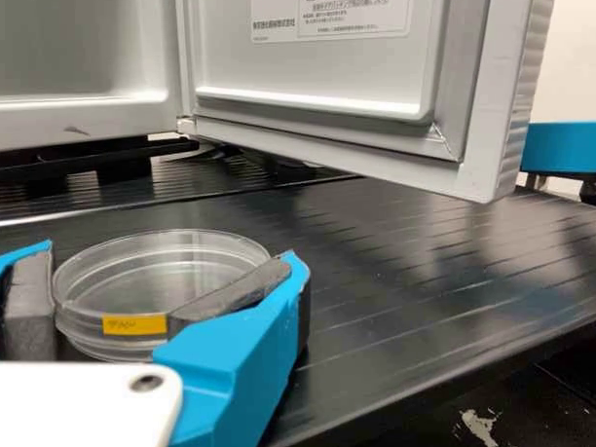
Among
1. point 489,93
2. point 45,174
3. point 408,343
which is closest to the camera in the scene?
point 408,343

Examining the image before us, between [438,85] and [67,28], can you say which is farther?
[67,28]

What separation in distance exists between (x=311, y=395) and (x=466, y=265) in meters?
0.142

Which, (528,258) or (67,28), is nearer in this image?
(528,258)

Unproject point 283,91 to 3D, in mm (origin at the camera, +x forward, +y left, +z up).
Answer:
(328, 11, 99)

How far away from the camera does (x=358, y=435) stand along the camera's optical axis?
0.145m

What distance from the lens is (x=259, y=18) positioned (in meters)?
0.331

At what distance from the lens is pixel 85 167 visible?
0.387 m

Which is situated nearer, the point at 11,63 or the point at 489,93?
the point at 489,93

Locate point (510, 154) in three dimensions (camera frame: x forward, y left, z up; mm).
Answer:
(227, -109, 35)

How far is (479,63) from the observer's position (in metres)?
0.217

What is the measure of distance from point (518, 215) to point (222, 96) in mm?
259

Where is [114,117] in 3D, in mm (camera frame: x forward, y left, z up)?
(411, 173, 100)

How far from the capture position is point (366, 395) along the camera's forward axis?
15.0 centimetres

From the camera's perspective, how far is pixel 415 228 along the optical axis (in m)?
0.306

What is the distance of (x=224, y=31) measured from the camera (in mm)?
373

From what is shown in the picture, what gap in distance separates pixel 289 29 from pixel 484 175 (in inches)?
6.74

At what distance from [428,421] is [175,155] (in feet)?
1.193

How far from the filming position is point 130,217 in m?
0.318

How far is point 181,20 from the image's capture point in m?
0.418

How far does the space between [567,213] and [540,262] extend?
4.55 inches

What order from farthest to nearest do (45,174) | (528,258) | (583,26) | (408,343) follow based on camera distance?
(583,26), (45,174), (528,258), (408,343)

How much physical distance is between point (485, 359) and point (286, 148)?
215 mm
